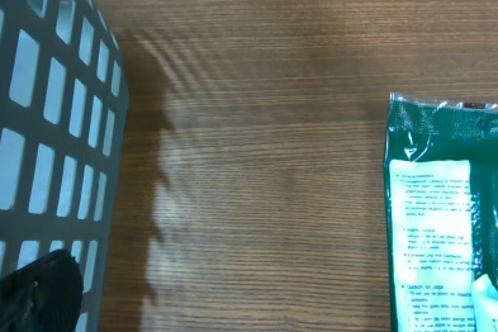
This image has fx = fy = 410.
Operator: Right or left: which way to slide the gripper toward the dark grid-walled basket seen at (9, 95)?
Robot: Confirmed: left.
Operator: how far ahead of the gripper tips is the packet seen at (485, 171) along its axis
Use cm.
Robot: That'd be 15.7cm.
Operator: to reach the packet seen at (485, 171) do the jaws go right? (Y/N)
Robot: Y
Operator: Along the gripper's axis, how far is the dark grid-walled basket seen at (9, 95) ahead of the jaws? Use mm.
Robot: 63mm along the approach axis.
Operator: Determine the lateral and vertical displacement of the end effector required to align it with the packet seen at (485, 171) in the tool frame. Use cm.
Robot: You'd move 12.4cm right and 7.2cm down.
